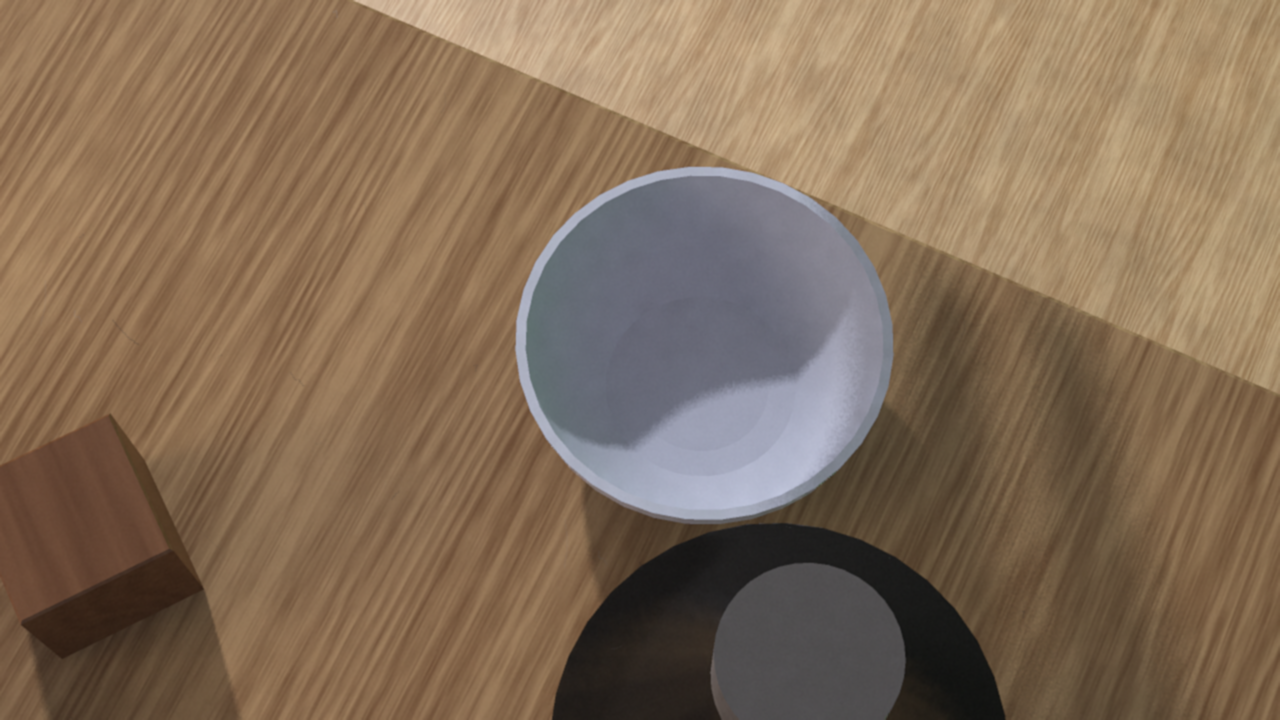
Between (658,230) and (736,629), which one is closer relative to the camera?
(736,629)

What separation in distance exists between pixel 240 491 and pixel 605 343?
124 mm

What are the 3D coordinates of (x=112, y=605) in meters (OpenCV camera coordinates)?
(-0.156, 0.073, 0.624)

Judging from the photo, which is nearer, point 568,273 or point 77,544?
point 77,544

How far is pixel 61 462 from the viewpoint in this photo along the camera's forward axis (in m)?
0.617

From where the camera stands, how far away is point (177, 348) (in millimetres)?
680

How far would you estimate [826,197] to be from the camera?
1.613 m

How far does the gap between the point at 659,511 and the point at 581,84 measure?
3.507ft

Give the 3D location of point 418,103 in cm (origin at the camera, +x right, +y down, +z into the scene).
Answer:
(-7.5, -8.7, 71.0)

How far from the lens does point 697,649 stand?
0.361 m

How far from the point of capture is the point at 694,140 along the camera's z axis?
64.17 inches

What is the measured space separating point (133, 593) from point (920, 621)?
0.312 metres

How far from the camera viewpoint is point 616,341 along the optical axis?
674mm

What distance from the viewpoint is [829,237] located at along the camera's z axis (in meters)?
0.648

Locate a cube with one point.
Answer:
(88,539)

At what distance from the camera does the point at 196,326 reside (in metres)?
0.682

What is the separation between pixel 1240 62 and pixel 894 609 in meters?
1.372

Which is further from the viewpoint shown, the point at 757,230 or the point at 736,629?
the point at 757,230
